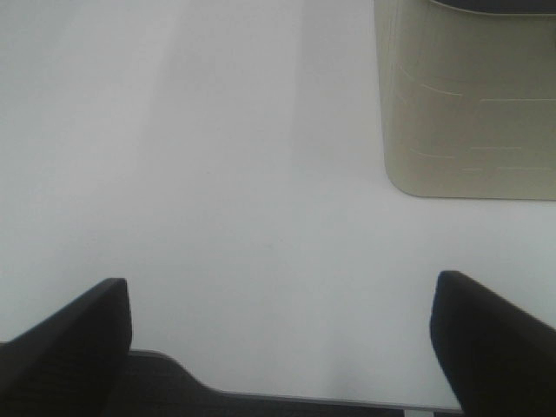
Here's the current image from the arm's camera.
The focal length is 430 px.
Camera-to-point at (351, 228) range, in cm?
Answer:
Approximately 37.6 cm.
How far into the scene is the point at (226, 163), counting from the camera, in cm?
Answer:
Approximately 42.2 cm.
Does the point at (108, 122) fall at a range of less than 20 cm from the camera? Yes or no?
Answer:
No.
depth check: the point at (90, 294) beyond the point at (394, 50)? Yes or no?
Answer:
No.
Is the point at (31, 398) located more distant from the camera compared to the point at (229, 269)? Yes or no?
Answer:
No.
